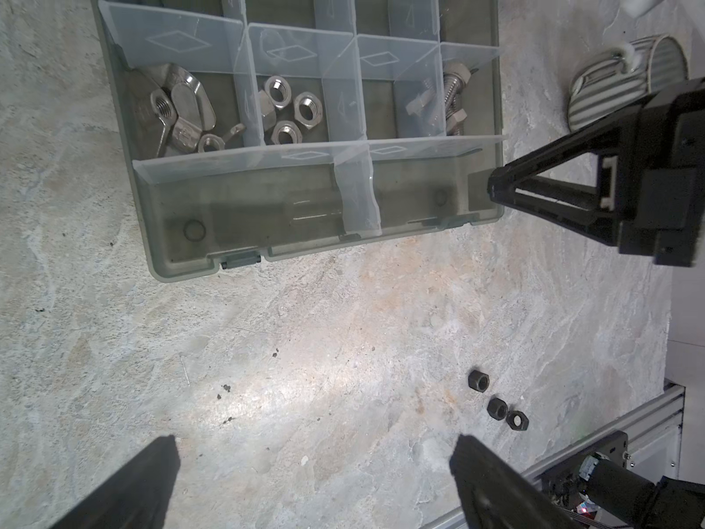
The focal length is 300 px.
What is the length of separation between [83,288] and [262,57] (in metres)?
0.191

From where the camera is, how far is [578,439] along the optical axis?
50.1 cm

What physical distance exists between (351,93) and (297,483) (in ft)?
1.013

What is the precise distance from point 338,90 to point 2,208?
23.3 centimetres

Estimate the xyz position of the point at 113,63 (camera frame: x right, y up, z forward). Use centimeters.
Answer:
(-13.1, 10.3, 15.1)

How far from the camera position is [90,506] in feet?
0.179

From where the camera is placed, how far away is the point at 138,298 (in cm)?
19.3

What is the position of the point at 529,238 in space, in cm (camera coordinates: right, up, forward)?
(22.2, 2.9, 41.2)

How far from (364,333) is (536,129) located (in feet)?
1.069

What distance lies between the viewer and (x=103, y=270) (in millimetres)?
183

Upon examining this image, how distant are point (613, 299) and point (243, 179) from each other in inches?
23.31

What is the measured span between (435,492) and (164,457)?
1.219ft

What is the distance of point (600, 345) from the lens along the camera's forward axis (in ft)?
1.695

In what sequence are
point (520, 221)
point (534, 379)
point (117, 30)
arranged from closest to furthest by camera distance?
point (117, 30), point (520, 221), point (534, 379)

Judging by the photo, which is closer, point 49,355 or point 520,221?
point 49,355

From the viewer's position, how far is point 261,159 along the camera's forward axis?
0.661 ft

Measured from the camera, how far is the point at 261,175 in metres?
0.234

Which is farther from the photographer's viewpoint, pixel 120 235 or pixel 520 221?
pixel 520 221

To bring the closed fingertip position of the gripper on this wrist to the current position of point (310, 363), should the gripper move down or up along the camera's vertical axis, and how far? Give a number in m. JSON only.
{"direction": "down", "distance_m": 0.029}

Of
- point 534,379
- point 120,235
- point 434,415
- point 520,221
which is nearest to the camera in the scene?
point 120,235

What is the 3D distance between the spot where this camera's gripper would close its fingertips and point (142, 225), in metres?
0.149

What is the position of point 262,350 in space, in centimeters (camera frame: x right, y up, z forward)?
(-7.7, -6.8, 24.0)

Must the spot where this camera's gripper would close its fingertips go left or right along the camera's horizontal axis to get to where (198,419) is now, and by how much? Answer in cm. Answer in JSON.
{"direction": "left", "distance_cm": 11.0}

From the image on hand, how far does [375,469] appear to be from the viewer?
0.304 meters

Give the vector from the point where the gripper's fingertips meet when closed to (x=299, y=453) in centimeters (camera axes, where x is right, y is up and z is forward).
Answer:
(-3.7, -10.7, 17.0)

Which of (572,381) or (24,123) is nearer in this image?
(24,123)

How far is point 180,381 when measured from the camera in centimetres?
20.8
